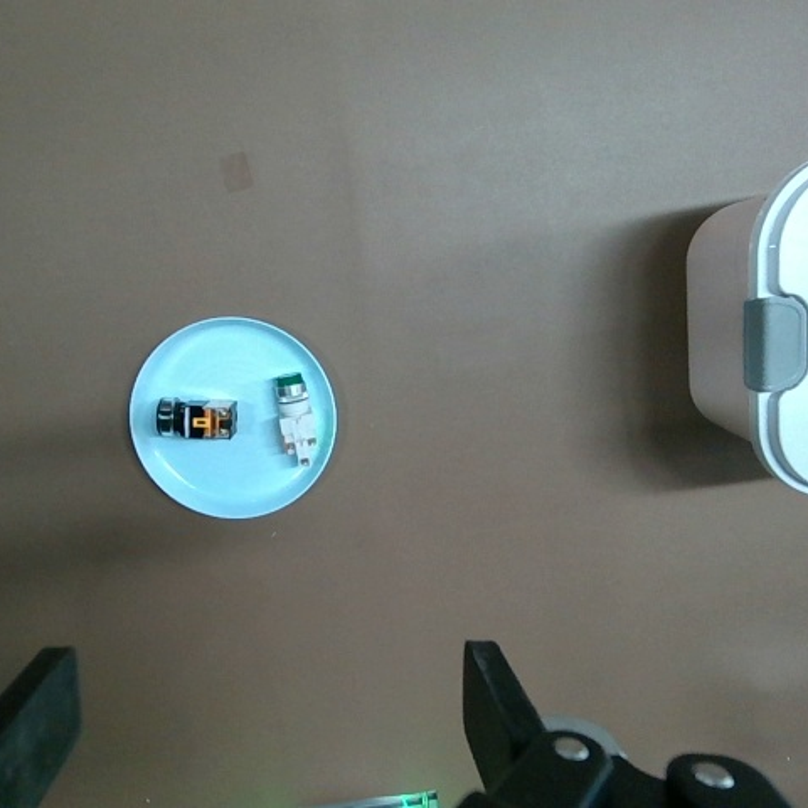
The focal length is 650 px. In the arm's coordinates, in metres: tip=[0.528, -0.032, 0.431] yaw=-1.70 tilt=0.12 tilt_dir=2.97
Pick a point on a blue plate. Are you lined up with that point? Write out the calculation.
Blue plate: pixel (228, 357)
Going straight down, the gripper lands at: (308, 379)
Gap right in the image ~ -0.071 m
Gap up in the image ~ 0.020 m
Image right, in the arm's axes = (cos(yaw), sin(yaw)) = (cos(-1.70), sin(-1.70)) = (-0.129, -0.992)
Image up, in the arm's axes = (-sin(yaw), cos(yaw)) = (0.992, -0.129)
Move = gap right * image right + gap up * image up = -0.071 * (-0.129, -0.992) + 0.020 * (0.992, -0.129) = (0.029, 0.068) m
Goal = tip + move = (0.528, -0.032) + (0.029, 0.068) = (0.557, 0.036) m
Distance to move = sqrt(0.029**2 + 0.068**2) = 0.074 m
Lined up (within 0.02 m)? 0.074 >= 0.02, so no
